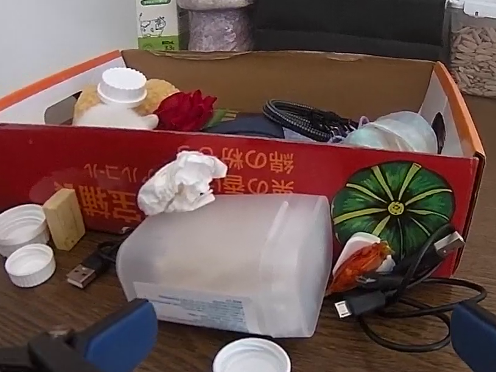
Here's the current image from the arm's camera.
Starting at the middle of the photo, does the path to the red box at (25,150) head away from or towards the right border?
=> away from
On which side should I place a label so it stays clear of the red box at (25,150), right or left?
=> right
